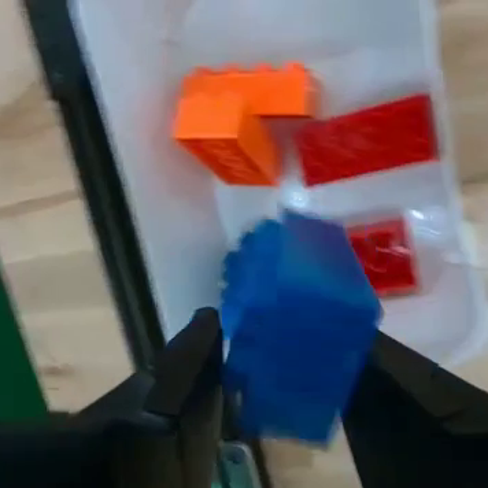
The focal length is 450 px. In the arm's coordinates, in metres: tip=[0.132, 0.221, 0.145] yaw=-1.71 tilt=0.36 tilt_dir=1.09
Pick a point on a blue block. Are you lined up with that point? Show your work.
Blue block: pixel (295, 329)
Spot straight below the gripper: (278, 328)
Error right in the picture ~ 0.010 m
Error up in the picture ~ 0.013 m
Picture right, in the arm's axes = (cos(yaw), sin(yaw)) = (cos(-1.71), sin(-1.71)) = (-0.139, -0.990)
Picture up, in the arm's axes = (-sin(yaw), cos(yaw)) = (0.990, -0.139)
Move = error right * picture right + error up * picture up = 0.010 * (-0.139, -0.990) + 0.013 * (0.990, -0.139) = (0.011, -0.012) m
Goal = tip + move = (0.132, 0.221) + (0.011, -0.012) = (0.143, 0.209) m
Distance to move = sqrt(0.011**2 + (-0.012)**2) = 0.016 m
Lined up (within 0.02 m)? 0.016 < 0.02, so yes
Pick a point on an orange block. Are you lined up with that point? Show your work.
Orange block: pixel (236, 117)
Spot straight below the gripper: (278, 328)
Error right in the picture ~ -0.046 m
Error up in the picture ~ 0.057 m
Picture right, in the arm's axes = (cos(yaw), sin(yaw)) = (cos(-1.71), sin(-1.71)) = (-0.139, -0.990)
Picture up, in the arm's axes = (-sin(yaw), cos(yaw)) = (0.990, -0.139)
Move = error right * picture right + error up * picture up = -0.046 * (-0.139, -0.990) + 0.057 * (0.990, -0.139) = (0.063, 0.038) m
Goal = tip + move = (0.132, 0.221) + (0.063, 0.038) = (0.195, 0.259) m
Distance to move = sqrt(0.063**2 + 0.038**2) = 0.074 m
Lined up (within 0.02 m)? 0.074 >= 0.02, so no
